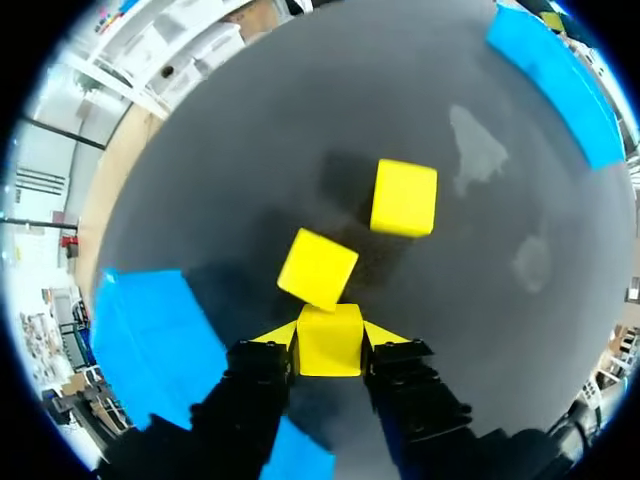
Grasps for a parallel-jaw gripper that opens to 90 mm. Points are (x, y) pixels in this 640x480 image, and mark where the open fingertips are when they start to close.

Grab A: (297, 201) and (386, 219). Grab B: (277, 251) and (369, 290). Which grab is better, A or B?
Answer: B

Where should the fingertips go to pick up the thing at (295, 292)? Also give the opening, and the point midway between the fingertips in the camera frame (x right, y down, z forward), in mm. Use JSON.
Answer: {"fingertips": [[282, 248], [366, 285]], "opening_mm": 54, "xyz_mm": [-4, 13, 120]}

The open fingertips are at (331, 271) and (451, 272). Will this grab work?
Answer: No

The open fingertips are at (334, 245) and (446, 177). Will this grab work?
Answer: No

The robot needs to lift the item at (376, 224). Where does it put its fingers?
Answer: [[352, 197], [439, 212]]

